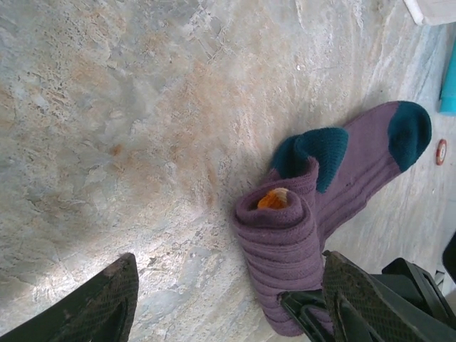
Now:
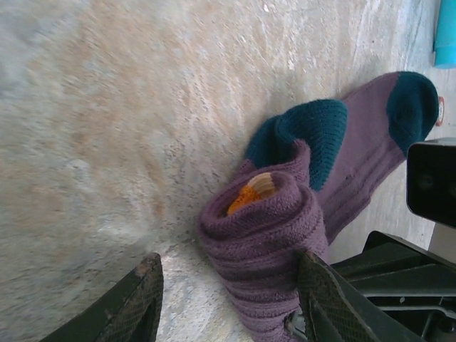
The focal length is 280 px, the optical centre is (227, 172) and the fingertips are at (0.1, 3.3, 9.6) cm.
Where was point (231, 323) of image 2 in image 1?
[243, 293]
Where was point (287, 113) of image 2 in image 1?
[303, 135]
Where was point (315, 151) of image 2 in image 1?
[322, 164]
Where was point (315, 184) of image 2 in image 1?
[320, 187]
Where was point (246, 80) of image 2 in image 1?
[278, 119]
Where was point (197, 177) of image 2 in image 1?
[236, 182]
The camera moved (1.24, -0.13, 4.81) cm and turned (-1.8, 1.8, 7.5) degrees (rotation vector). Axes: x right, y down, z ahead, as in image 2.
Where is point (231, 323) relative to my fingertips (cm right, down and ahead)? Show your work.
In image 1: (243, 293)
Lens distortion: small
Without the rotation = (243, 293) rotated by (1.8, -1.8, -7.5) degrees = (249, 280)
Shift in y = 280 − 323 = -43 px
Pixels from centre = 280 − 172 = 108 px
Depth = (focal length × move down − pixels from centre × move ahead) ÷ shift = (280 × (-0.13) − 108 × 4.81) ÷ (-43) = (-36.4 − 519.48) ÷ (-43) = -555.88 ÷ (-43) = 12.9 cm
Right of the camera = (x − centre x) × depth ÷ focal length = (231 − 227) × 12.9 ÷ 280 = 0.2 cm
Down from the camera = (y − centre y) × depth ÷ focal length = (323 − 172) × 12.9 ÷ 280 = 7.0 cm
From the fingertips = (right, down, depth) − fingertips = (0.2, 7.0, 12.9) − (0.1, 3.3, 9.6) = (0.1, 3.7, 3.3) cm
Between the fingers? no
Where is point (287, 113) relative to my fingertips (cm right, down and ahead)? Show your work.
In image 1: (303, 135)
Lens distortion: small
Without the rotation = (303, 135) rotated by (1.8, -1.8, -7.5) degrees = (288, 117)
Shift in y = 117 − 113 = 4 px, too small to triangulate
Depth ≈ 12.5 cm
Right of the camera = (x − centre x) × depth ÷ focal length = (287 − 227) × 12.5 ÷ 280 = 2.7 cm
Down from the camera = (y − centre y) × depth ÷ focal length = (113 − 172) × 12.5 ÷ 280 = -2.6 cm
From the fingertips = (right, down, depth) − fingertips = (2.7, -2.6, 12.5) − (0.1, 3.3, 9.6) = (2.6, -5.9, 2.9) cm
Between the fingers? no
